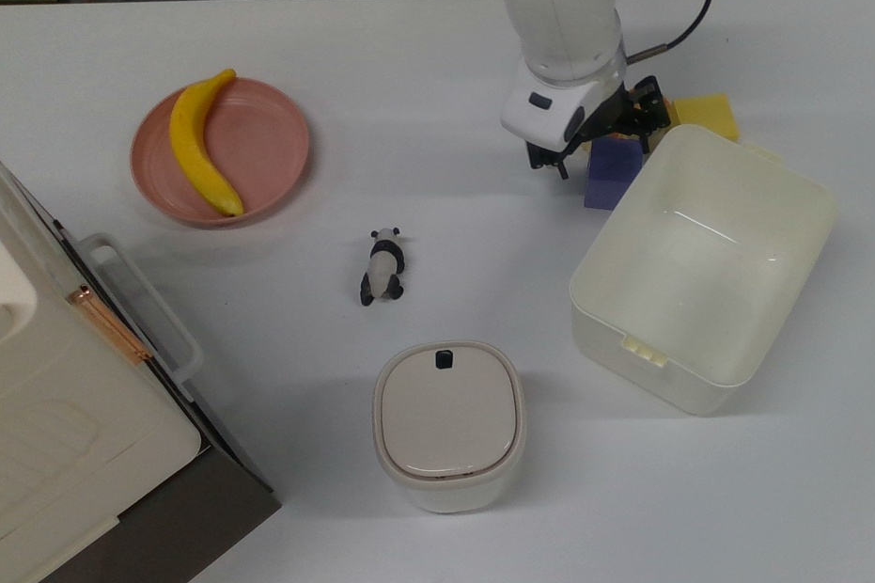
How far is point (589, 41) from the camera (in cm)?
68.1
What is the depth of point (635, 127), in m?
0.854
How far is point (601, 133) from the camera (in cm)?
85.8
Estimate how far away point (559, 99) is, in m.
0.722
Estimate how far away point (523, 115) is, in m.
0.732
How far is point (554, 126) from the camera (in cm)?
72.3
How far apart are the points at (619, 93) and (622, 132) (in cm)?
7.5
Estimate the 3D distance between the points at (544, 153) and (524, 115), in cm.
15.2
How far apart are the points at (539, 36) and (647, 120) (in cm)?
23.8
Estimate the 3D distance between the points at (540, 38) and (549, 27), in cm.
1.8
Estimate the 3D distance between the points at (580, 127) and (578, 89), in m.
0.083
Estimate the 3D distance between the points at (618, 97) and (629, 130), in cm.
7.6
